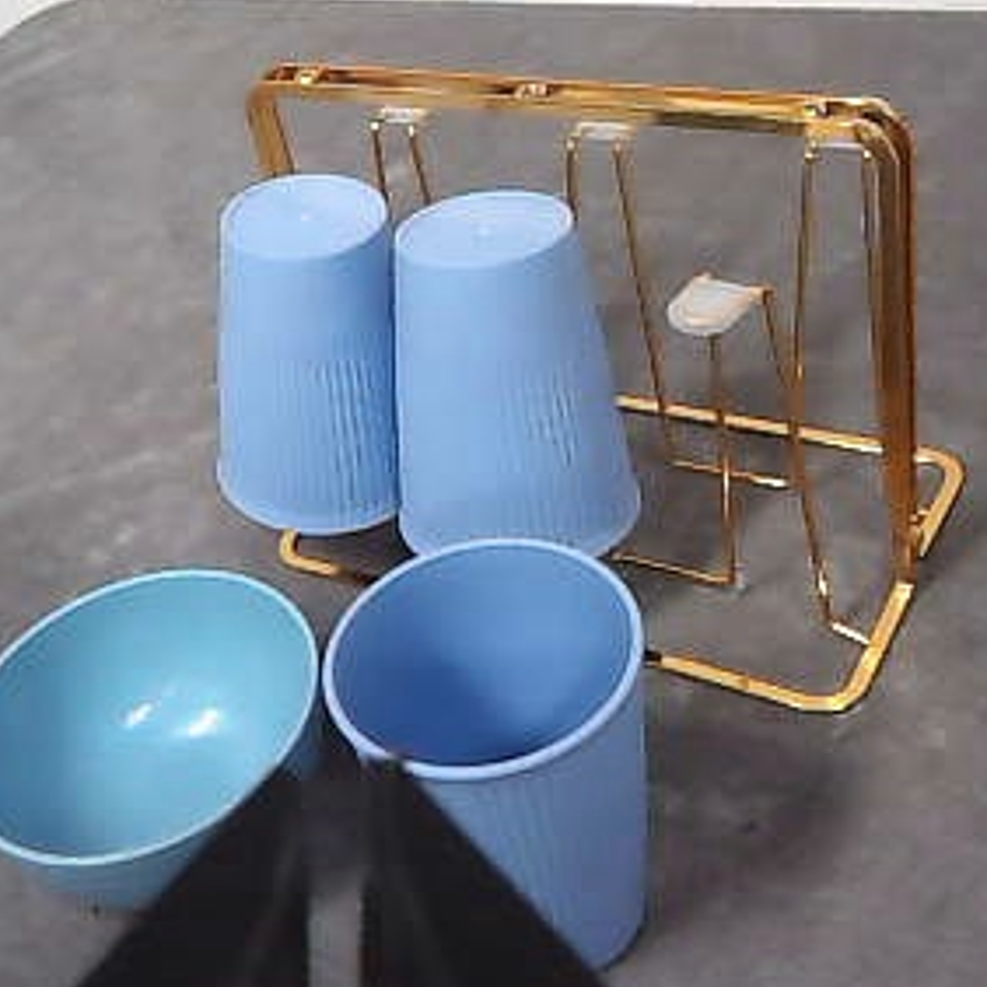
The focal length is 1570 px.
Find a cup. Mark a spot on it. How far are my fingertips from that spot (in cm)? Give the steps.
Where the fingertips would meet: pixel (341, 818), depth ~ 12.3 cm
Cup: pixel (484, 670), depth ~ 44.8 cm
Forward = object depth - fingertip depth = 44.8 - 12.3 = 32.5 cm
Right of the fingertips ~ 4.3 cm
Down from the fingertips ~ 3.6 cm
Distance = sqrt(forward**2 + right**2 + down**2) = sqrt(32.5**2 + 4.3**2 + 3.6**2) = 33.0 cm
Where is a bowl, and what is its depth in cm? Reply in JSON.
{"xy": [141, 708], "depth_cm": 53.8}
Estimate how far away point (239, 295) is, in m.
0.522
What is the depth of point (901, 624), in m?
0.511
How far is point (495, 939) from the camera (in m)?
0.092
